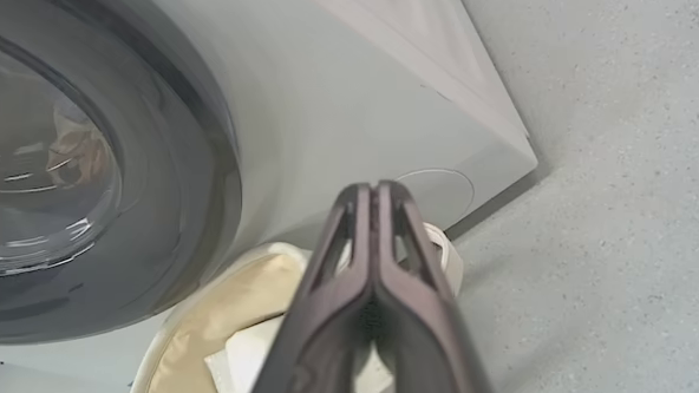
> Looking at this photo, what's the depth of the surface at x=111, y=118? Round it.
It's roughly 43 centimeters from the lens.
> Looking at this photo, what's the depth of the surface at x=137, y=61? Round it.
It's roughly 37 centimeters from the lens.
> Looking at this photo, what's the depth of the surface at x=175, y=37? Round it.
It's roughly 39 centimeters from the lens.
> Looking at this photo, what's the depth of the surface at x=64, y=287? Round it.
It's roughly 59 centimeters from the lens.
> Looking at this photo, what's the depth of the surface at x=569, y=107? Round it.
It's roughly 62 centimeters from the lens.
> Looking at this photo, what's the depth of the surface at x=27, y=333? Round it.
It's roughly 62 centimeters from the lens.
